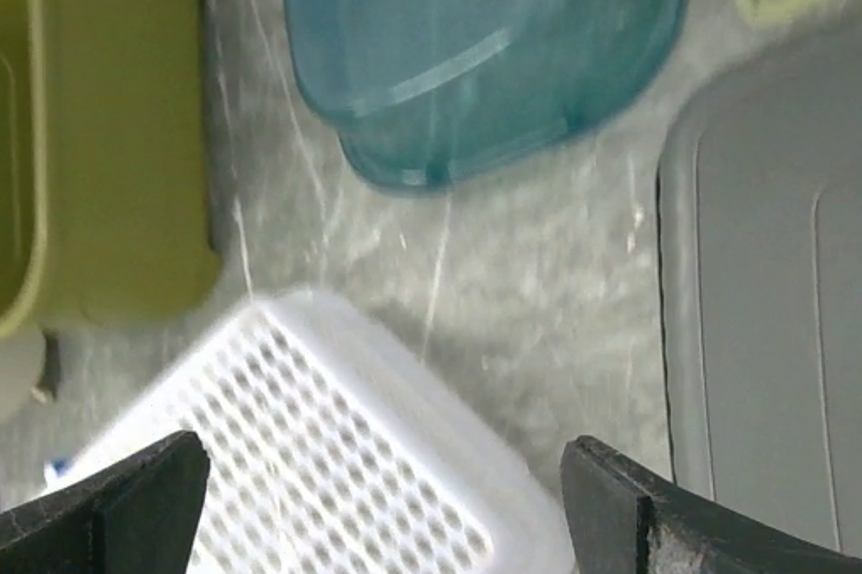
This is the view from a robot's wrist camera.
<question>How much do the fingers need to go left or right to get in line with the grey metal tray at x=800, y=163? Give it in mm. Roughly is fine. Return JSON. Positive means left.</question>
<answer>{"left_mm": -169}</answer>
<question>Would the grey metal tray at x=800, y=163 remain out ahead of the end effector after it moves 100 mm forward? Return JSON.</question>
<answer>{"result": true}</answer>
